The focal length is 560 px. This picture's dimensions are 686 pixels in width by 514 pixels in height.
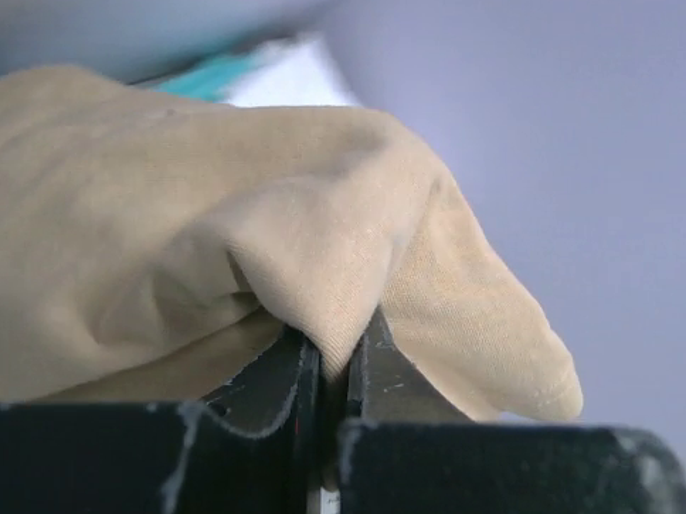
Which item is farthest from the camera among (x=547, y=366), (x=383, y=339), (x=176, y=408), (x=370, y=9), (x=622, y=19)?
(x=370, y=9)

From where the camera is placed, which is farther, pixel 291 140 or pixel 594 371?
pixel 594 371

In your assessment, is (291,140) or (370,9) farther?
(370,9)

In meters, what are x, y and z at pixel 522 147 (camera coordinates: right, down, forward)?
(0.186, -0.113, 0.562)

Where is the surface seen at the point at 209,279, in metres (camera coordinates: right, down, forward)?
(-0.029, 0.005, 0.123)

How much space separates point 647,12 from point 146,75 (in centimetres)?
44.4

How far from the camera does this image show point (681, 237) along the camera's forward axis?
50.6cm

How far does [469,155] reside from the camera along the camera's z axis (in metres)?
0.602

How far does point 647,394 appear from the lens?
0.598 m

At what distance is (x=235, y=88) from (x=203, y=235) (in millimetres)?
424

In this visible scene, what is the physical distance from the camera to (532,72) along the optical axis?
1.718ft

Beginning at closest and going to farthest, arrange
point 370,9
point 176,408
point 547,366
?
point 176,408 < point 547,366 < point 370,9

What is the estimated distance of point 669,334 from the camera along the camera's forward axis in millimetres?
553

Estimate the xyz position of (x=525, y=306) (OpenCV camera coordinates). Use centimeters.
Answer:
(5.2, 1.4, 15.5)

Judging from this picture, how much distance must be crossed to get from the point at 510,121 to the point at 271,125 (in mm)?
450

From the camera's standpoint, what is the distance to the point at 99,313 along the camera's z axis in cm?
14.9

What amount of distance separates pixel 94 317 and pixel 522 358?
11.5 cm

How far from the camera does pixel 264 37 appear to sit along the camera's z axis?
1.905ft

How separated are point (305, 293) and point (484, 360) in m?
0.064

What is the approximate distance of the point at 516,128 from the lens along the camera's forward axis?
55.8 centimetres

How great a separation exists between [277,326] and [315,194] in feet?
0.103

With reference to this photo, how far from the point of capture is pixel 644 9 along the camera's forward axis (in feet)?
1.462

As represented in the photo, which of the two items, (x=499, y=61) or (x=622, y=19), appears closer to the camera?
(x=622, y=19)
